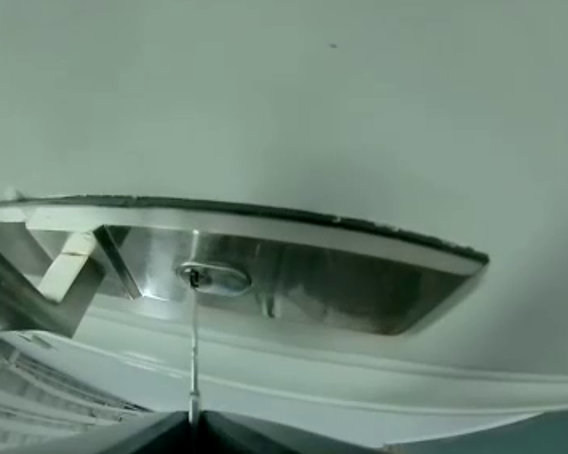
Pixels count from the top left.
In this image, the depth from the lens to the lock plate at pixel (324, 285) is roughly 114 mm.
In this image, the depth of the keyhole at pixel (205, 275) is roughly 110 mm.
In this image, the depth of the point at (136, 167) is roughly 84 mm.
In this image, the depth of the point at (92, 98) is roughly 65 mm.
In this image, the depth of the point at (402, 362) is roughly 189 mm.
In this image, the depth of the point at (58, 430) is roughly 872 mm.
